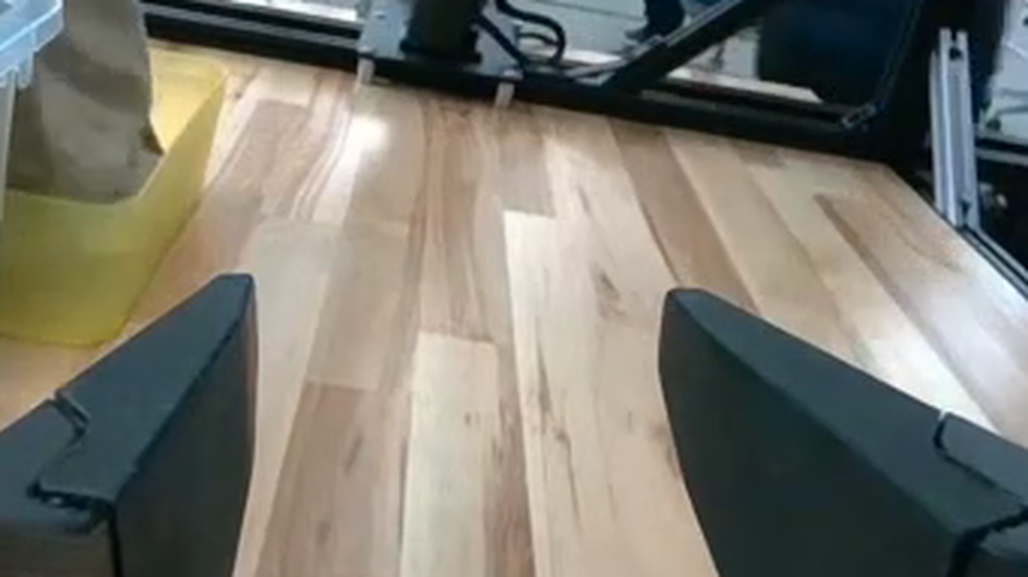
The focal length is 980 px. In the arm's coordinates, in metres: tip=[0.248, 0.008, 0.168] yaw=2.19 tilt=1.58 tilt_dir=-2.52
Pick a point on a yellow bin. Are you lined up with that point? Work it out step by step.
Yellow bin: at (85, 250)
Spot straight below the gripper: below the image
Gap right in the image: about -0.123 m
Gap up in the image: about 0.261 m
Image right, in the arm's axes = (cos(yaw), sin(yaw)) = (cos(2.19), sin(2.19)) = (-0.580, 0.814)
Image up, in the arm's axes = (-sin(yaw), cos(yaw)) = (-0.814, -0.580)
Move = gap right * image right + gap up * image up = -0.123 * (-0.580, 0.814) + 0.261 * (-0.814, -0.580) = (-0.141, -0.252) m
New position = tip + move = (0.248, 0.008) + (-0.141, -0.252) = (0.107, -0.244) m
Length of the move = sqrt((-0.141)^2 + (-0.252)^2) = 0.289 m
Lined up (within 0.02 m)? 0.289 >= 0.02, so no
